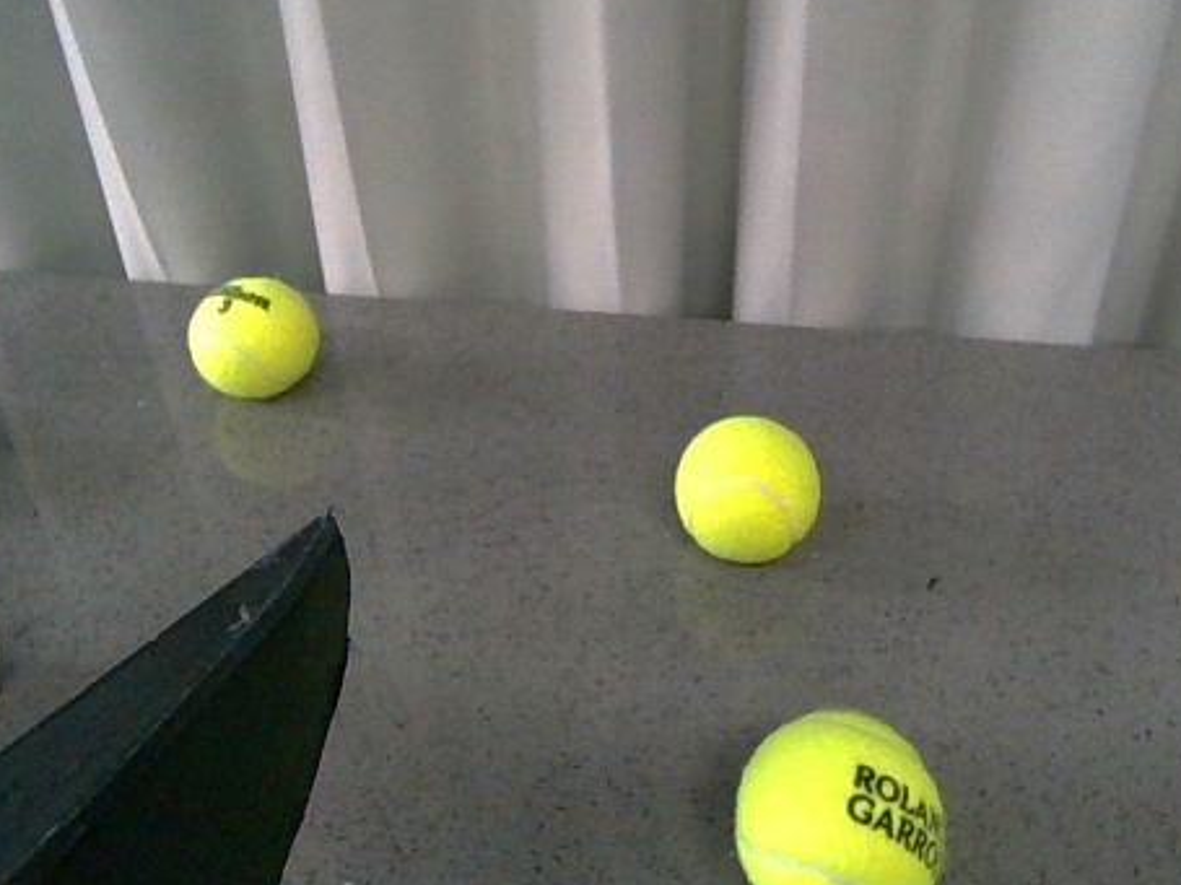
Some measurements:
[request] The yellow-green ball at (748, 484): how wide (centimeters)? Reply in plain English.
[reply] Best guess: 6.5 centimeters.
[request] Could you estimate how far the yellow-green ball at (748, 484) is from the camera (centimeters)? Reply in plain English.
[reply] 45.3 centimeters, roughly.
